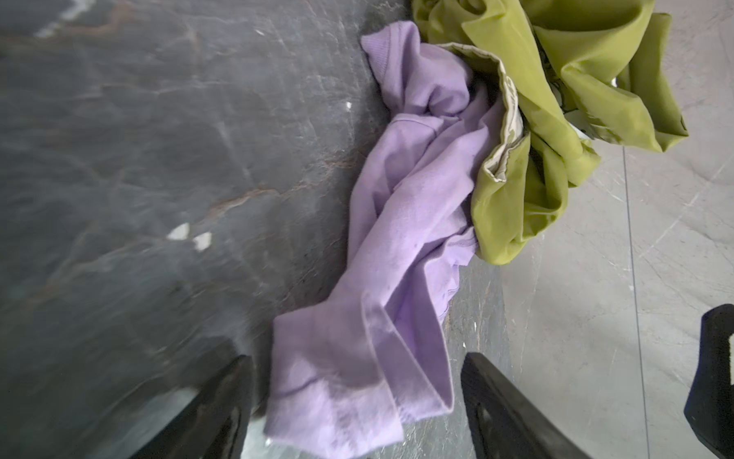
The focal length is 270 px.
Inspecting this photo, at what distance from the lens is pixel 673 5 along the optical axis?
36.1 cm

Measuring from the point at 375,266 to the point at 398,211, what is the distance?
27mm

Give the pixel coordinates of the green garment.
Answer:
(562, 69)

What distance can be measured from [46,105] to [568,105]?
35.8 cm

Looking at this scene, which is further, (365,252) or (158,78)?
(365,252)

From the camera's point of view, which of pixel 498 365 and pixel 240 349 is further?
pixel 498 365

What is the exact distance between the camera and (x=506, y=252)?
259 mm

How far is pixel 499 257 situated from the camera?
0.812ft

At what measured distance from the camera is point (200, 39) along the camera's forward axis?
3.53 inches

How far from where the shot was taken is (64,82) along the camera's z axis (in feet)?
0.206

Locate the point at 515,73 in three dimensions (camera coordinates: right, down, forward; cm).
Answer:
(10.3, -10.2, 18.9)

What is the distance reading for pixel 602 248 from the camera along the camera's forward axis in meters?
0.457

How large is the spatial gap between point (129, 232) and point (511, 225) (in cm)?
24.3

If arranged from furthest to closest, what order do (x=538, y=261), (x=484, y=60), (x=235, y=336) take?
(x=538, y=261)
(x=484, y=60)
(x=235, y=336)

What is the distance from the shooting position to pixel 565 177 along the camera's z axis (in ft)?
0.875

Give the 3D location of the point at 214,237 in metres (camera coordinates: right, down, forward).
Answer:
(-0.052, 0.002, 0.091)

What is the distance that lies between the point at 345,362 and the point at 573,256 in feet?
1.719

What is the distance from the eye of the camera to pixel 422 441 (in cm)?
20.7
